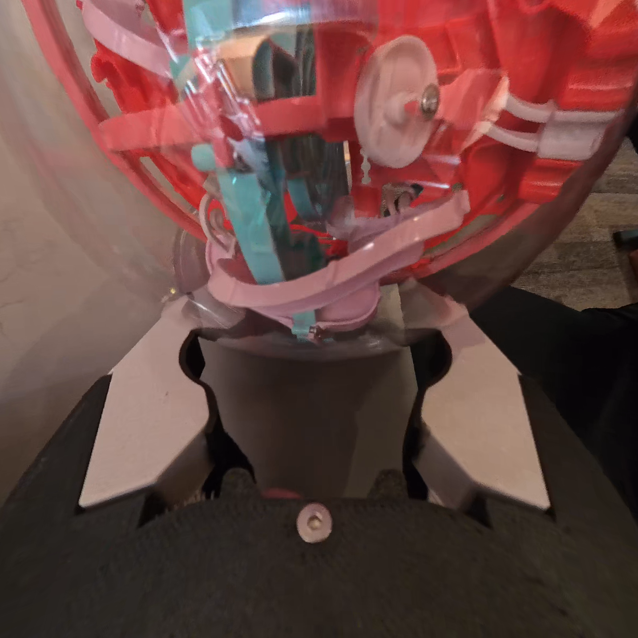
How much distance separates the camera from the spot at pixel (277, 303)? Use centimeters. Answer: 7.5 cm from the camera.
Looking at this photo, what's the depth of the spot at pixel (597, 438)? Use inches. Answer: Roughly 9.3 in from the viewpoint.
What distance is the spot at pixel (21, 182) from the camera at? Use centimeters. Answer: 15.4 cm or so.
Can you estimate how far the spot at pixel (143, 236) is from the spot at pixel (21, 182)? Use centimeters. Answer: That's roughly 8.7 cm.
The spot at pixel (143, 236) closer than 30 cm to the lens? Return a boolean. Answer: true
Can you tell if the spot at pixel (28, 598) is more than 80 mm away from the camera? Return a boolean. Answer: false
